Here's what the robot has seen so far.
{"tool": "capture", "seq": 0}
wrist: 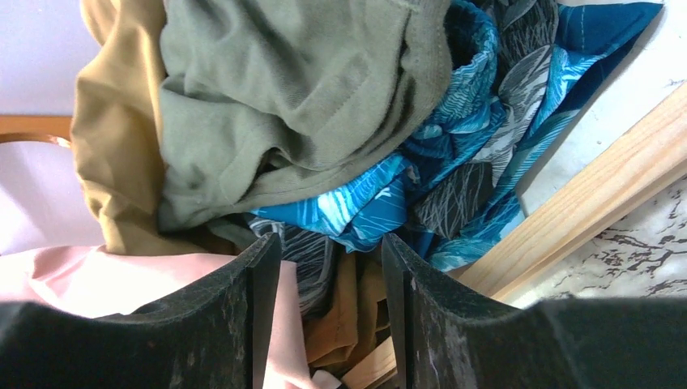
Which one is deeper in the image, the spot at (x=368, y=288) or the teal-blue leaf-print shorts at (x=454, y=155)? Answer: The spot at (x=368, y=288) is the farther one.
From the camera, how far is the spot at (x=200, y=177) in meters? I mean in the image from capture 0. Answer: About 0.201 m.
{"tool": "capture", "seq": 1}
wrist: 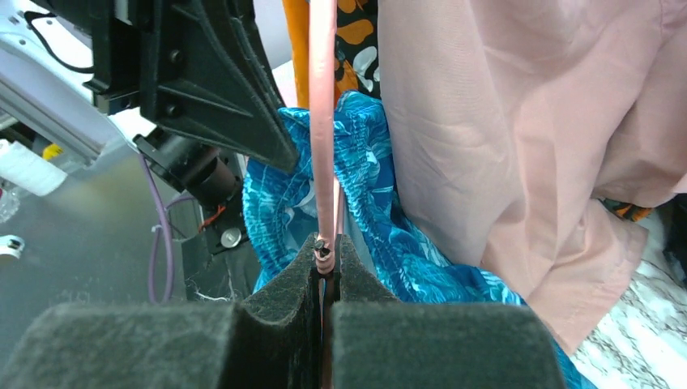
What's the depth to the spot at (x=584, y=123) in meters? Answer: Somewhere near 0.292 m.
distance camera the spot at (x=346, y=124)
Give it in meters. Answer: 0.201 m or so.
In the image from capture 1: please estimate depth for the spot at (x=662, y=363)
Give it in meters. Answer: It's about 0.286 m away.
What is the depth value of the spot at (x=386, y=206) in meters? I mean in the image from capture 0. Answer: Somewhere near 0.158 m.
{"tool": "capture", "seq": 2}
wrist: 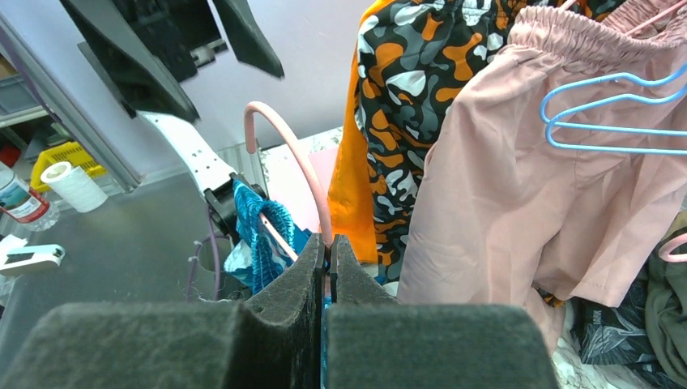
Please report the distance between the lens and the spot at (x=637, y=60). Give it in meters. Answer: Around 0.287 m.
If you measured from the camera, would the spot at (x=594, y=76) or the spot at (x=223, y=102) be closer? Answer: the spot at (x=594, y=76)
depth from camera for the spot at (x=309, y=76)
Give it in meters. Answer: It's 0.778 m away.
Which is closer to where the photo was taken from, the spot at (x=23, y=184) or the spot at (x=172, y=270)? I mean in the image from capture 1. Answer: The closer one is the spot at (x=172, y=270).
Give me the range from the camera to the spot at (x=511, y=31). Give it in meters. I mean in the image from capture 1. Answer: The spot at (x=511, y=31) sits about 0.220 m away.
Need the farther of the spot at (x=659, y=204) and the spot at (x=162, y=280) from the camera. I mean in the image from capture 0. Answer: The spot at (x=162, y=280) is more distant.
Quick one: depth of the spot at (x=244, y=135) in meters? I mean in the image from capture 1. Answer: The depth is 0.192 m.
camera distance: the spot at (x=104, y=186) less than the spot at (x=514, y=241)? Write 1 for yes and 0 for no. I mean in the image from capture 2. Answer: 0
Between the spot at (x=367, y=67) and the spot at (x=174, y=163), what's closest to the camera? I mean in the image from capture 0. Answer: The spot at (x=367, y=67) is closer.
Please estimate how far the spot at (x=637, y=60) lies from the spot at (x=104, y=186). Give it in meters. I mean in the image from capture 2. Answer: My estimate is 0.944 m.
